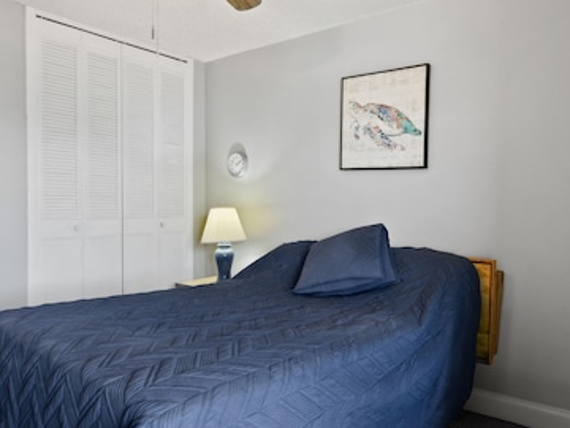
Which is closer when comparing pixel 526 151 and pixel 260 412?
pixel 260 412

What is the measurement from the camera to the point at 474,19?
2.59m

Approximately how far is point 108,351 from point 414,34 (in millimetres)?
2432

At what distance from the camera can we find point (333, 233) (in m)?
3.19

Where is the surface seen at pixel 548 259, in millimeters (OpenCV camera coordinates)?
(1376, 235, 2309)

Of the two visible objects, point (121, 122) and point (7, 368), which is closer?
point (7, 368)

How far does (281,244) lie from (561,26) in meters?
2.16

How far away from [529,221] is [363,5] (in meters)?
1.63

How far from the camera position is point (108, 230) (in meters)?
3.50

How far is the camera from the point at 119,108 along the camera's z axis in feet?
11.6

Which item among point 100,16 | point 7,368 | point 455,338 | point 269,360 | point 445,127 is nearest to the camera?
point 269,360

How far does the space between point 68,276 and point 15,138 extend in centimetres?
95

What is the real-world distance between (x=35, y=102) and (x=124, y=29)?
803 mm

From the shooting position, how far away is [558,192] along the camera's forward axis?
2284 millimetres

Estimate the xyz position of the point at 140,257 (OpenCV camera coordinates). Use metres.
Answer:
(-1.11, 0.34, 3.68)

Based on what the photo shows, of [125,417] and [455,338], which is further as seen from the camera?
[455,338]

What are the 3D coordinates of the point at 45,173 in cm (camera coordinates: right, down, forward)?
(-156, -26, 318)

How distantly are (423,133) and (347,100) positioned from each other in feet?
1.99

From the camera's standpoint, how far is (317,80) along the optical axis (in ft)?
10.9

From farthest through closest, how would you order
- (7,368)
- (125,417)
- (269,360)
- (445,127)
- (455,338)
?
(445,127) > (455,338) > (7,368) > (269,360) > (125,417)

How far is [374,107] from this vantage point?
9.75ft

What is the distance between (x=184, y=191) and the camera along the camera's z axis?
397 cm

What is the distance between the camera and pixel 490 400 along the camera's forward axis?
8.10 feet
